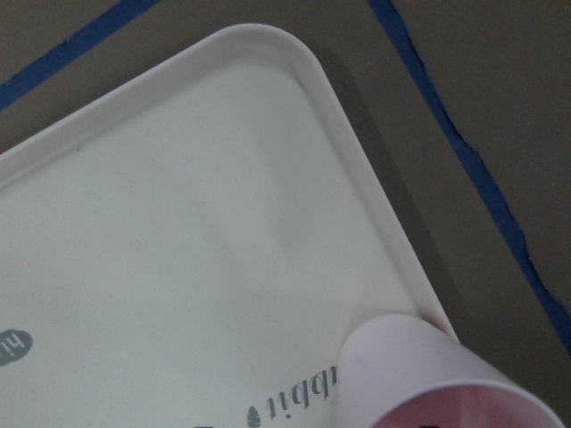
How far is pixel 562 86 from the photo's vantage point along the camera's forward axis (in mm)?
199

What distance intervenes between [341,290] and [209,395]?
8.8 centimetres

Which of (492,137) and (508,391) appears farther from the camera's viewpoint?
(492,137)

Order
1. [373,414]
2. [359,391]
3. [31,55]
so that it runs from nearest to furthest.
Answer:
[373,414] < [359,391] < [31,55]

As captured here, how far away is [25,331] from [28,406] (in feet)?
0.136

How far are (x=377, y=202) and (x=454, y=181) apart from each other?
0.040 meters

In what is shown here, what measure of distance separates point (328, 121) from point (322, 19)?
0.047 m

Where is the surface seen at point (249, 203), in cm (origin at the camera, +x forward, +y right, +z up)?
(20.3, -1.8, 0.6)

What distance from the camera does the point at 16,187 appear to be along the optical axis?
0.199m

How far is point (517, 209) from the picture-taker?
0.207 meters

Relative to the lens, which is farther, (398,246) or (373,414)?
(398,246)

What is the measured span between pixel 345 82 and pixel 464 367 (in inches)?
5.21

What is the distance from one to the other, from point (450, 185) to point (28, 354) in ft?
0.754

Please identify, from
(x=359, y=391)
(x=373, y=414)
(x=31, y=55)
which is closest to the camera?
(x=373, y=414)

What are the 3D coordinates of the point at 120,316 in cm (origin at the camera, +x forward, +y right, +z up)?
(20.9, -8.3, -5.1)

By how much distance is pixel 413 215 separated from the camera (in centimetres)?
20.7

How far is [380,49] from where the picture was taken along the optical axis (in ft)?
0.642

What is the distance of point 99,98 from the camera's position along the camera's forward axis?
197mm

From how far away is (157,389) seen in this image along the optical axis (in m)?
0.215

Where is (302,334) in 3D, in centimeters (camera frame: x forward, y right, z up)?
(21.2, 0.9, -6.1)

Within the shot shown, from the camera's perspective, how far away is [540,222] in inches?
8.18

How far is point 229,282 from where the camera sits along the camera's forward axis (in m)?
0.208
